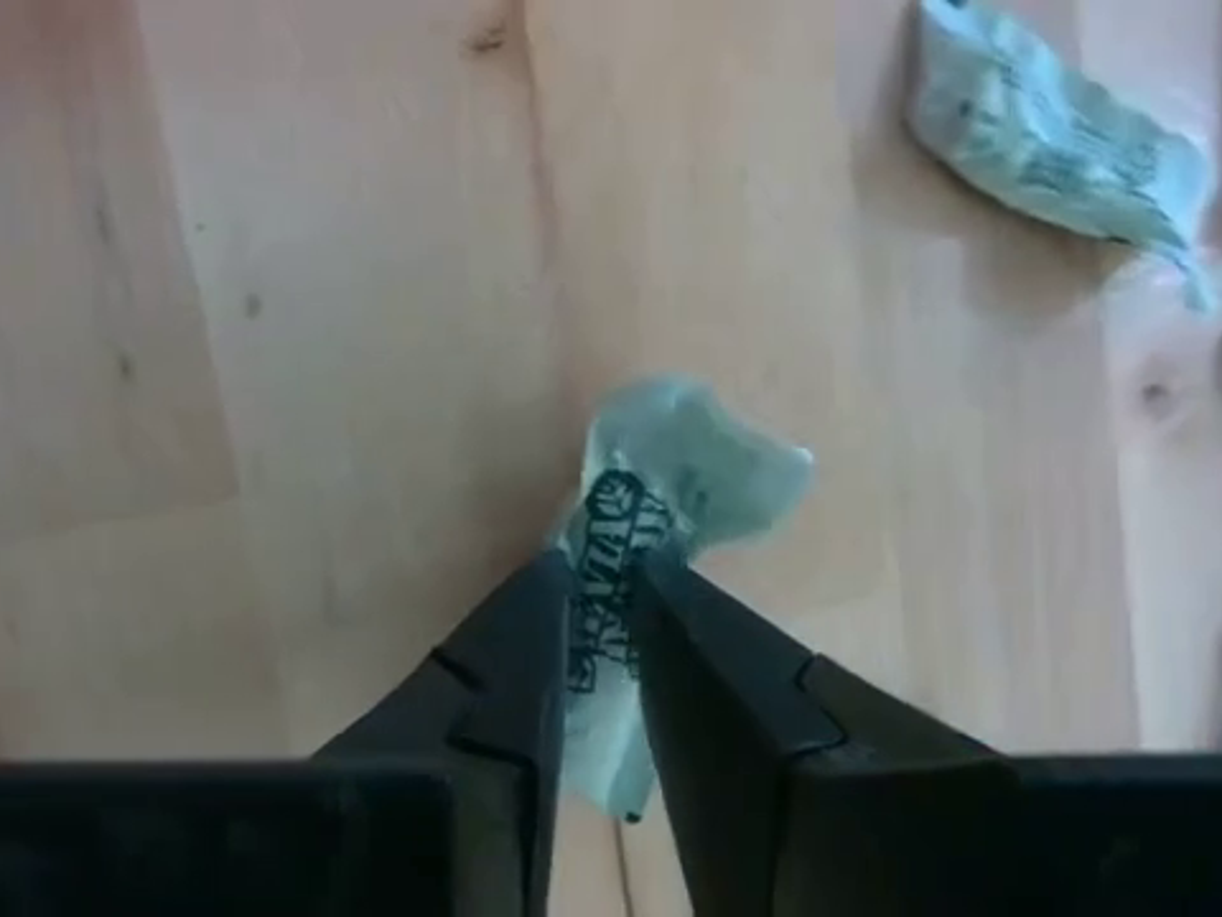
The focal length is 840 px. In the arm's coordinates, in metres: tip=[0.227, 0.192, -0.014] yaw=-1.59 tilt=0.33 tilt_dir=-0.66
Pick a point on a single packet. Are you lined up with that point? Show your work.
Single packet: at (688, 477)
Where the gripper would land: (614, 595)
Gap right in the image ~ 0.009 m
Gap up in the image ~ 0.016 m
Image right, in the arm's axes = (cos(yaw), sin(yaw)) = (cos(-1.59), sin(-1.59)) = (-0.019, -1.000)
Image up, in the arm's axes = (-sin(yaw), cos(yaw)) = (1.000, -0.019)
Move = gap right * image right + gap up * image up = 0.009 * (-0.019, -1.000) + 0.016 * (1.000, -0.019) = (0.016, -0.009) m
Target = tip + move = (0.227, 0.192) + (0.016, -0.009) = (0.243, 0.183) m
Length of the move = sqrt(0.016**2 + (-0.009)**2) = 0.018 m
Lined up (within 0.02 m)? 0.018 < 0.02, so yes
